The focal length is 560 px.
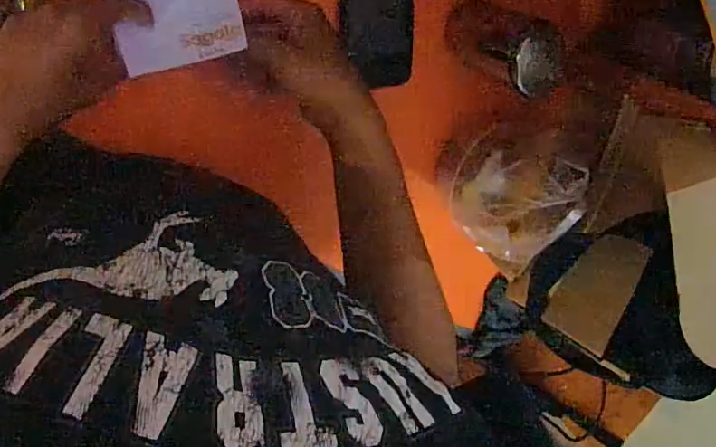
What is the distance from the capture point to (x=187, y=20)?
415 millimetres

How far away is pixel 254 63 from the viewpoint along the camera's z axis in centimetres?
44.3

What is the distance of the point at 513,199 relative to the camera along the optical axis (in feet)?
1.945

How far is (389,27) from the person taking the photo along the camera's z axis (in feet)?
1.737

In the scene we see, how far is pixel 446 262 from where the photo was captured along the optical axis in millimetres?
767

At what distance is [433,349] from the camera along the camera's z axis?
48.9 centimetres
